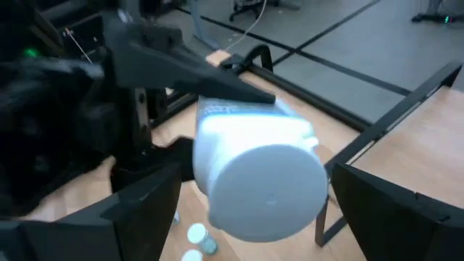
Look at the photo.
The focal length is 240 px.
### distance from camera to the white cap at [197, 233]? A rough figure will do. Don't use digits.
Thirty-one centimetres

### How big a vertical shift, in the tool frame, aims the gripper at the white cap at [197, 233]? A rough figure will do. Don't use digits.
Down eighteen centimetres

### which way to nudge the arm for the white cap at [197, 233], left or right
Left

